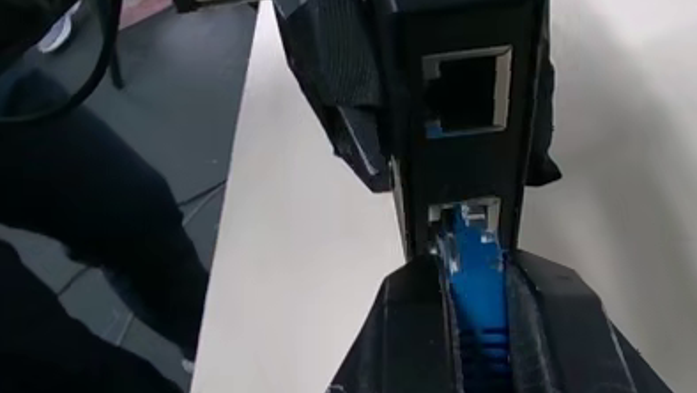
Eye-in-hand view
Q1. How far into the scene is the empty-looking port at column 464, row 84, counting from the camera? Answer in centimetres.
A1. Close to 9.6 cm.

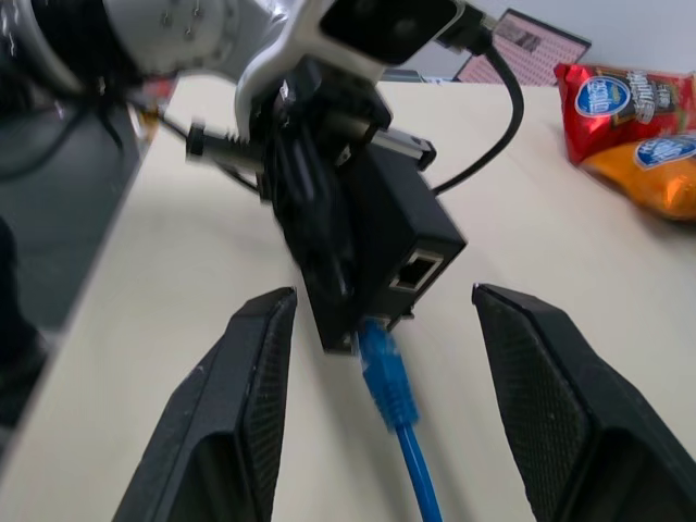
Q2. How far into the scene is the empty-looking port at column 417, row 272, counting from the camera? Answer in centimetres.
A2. Close to 13.1 cm.

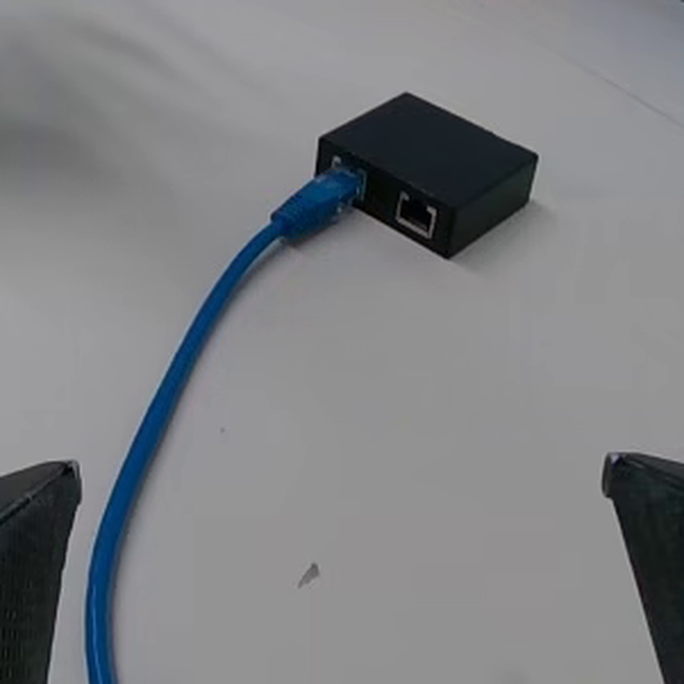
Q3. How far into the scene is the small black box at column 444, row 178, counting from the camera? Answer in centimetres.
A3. Close to 26.4 cm.

